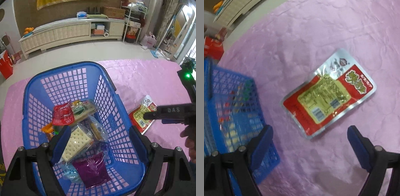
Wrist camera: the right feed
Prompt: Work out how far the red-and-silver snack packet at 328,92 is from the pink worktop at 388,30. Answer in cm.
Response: 16.4 centimeters.

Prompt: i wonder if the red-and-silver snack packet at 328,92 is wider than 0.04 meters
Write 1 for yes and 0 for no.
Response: 1

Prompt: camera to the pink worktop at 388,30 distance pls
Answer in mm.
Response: 125 millimeters.

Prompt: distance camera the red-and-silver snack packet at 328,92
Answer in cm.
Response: 16.2 centimeters.

